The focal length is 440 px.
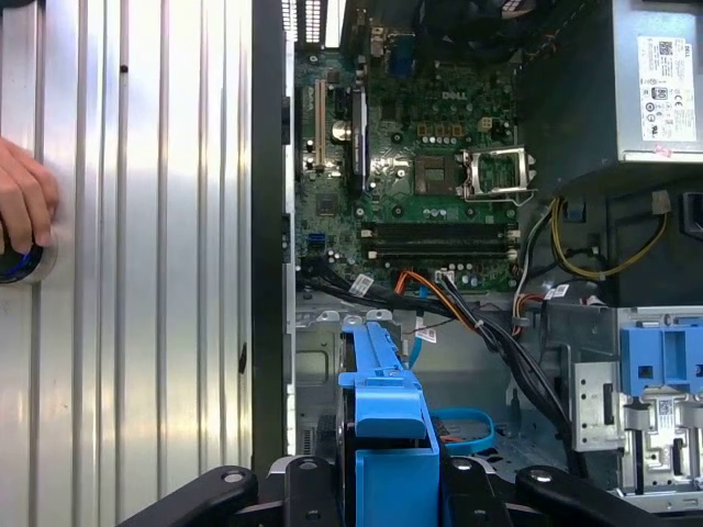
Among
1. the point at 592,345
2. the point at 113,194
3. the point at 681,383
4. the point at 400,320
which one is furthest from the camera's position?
the point at 113,194

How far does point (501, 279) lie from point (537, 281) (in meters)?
0.04

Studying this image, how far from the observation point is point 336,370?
44.3cm

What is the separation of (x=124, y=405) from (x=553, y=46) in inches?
20.77

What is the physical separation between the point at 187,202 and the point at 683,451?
1.532 ft

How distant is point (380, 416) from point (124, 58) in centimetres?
47.8

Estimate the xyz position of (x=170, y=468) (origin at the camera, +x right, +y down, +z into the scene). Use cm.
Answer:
(-17.6, 19.6, 42.5)

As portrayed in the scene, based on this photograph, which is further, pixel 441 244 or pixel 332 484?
pixel 441 244

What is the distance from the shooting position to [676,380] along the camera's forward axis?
0.982 ft

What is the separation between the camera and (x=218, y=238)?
44.0 cm

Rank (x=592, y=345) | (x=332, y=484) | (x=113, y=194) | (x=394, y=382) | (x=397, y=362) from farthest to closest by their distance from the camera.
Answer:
(x=113, y=194), (x=592, y=345), (x=397, y=362), (x=394, y=382), (x=332, y=484)

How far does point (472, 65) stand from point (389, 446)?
17.34 inches

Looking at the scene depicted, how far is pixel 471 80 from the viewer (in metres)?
0.45

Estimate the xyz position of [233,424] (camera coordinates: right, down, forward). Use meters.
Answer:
(-0.116, 0.154, 0.432)

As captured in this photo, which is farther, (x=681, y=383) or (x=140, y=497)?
(x=140, y=497)

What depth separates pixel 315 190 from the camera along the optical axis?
432 millimetres

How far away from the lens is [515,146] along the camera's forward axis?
1.402 feet

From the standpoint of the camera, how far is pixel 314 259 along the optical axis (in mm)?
385

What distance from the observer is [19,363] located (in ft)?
1.36

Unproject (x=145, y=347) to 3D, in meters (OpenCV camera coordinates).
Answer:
(-0.202, 0.077, 0.428)

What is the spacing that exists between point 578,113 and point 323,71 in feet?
0.79

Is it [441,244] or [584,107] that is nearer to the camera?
[584,107]

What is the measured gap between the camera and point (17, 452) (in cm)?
41.1
